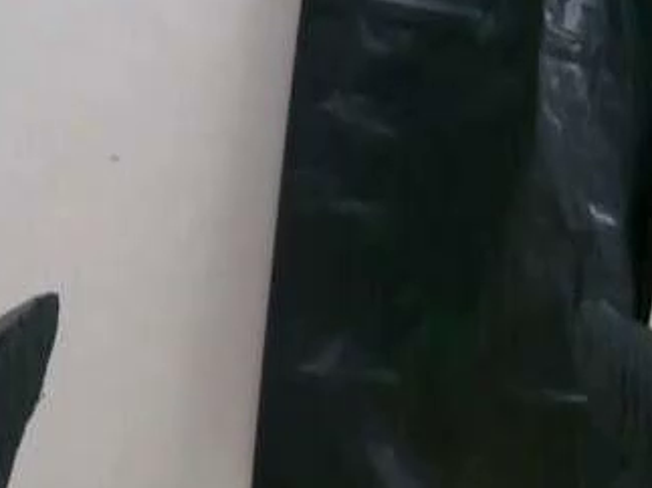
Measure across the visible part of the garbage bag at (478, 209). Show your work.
True span ≈ 29.4 cm
Opposite edges: (281, 184), (651, 231)
Apparent span = √((651 - 281)² + (231 - 184)²) = 373 px
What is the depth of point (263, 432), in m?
0.48
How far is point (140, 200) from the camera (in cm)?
51.9
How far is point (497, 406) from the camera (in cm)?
50.2
